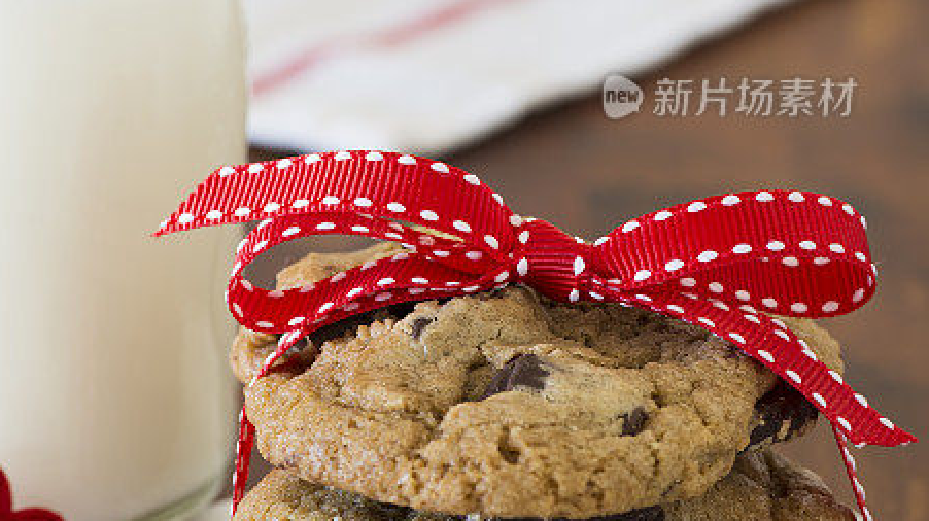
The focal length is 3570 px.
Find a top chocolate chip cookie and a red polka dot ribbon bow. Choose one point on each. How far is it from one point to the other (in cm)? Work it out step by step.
Top chocolate chip cookie: at (515, 404), depth ≈ 46.6 cm
Red polka dot ribbon bow: at (505, 248), depth ≈ 49.3 cm
Gap across the image ≈ 1.9 cm
Depth gap = 49.3 − 46.6 = 2.7 cm
Straight-line distance = √(gap across the image² + depth gap²) = √(1.9² + 2.7²) = 3.3 cm
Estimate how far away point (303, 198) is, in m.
0.490
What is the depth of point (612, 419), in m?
0.464
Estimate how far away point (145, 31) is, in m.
0.528
